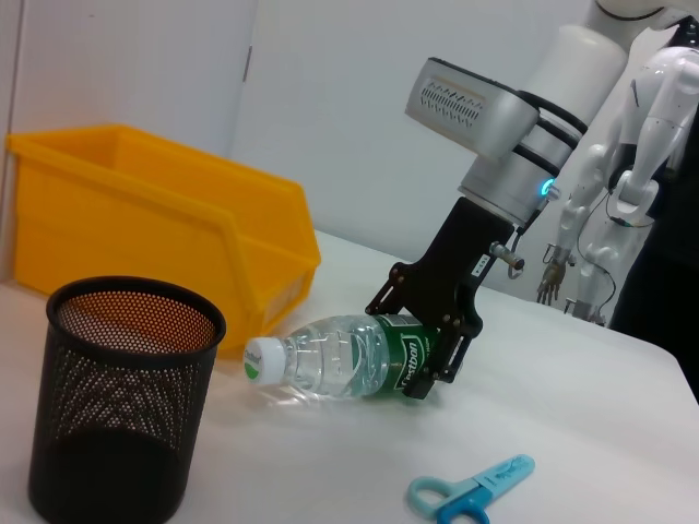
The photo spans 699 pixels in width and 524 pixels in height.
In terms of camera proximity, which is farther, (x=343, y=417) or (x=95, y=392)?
(x=343, y=417)

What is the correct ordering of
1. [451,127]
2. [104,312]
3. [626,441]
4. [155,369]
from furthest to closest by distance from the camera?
[626,441] > [451,127] > [104,312] > [155,369]

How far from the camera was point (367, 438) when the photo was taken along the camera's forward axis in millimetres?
457

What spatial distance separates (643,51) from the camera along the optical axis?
2.167m

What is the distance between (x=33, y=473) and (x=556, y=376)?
471 mm

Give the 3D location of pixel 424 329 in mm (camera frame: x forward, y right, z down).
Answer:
(502, 62, 49)

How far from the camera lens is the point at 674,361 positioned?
2.490 feet

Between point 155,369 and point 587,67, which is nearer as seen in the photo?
point 155,369

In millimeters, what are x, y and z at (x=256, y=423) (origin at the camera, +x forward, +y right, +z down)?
(442, -57, 105)

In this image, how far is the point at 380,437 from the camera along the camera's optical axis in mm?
463

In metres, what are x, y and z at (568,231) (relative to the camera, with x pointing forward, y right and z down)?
(2.403, 0.813, -0.117)

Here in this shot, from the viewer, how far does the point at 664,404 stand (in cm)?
63.9

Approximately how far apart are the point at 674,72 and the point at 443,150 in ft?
4.211

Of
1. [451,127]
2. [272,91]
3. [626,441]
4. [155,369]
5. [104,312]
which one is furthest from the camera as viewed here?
[272,91]

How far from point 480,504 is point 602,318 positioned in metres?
1.625

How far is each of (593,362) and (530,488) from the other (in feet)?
0.915

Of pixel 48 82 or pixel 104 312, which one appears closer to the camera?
pixel 104 312

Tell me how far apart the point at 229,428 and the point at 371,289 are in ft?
1.062

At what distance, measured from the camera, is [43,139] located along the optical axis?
0.511m

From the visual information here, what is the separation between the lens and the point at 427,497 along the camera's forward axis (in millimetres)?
412

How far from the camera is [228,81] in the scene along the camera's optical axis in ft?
2.754

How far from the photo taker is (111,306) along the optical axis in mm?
357

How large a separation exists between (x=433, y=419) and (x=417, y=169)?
0.440 m
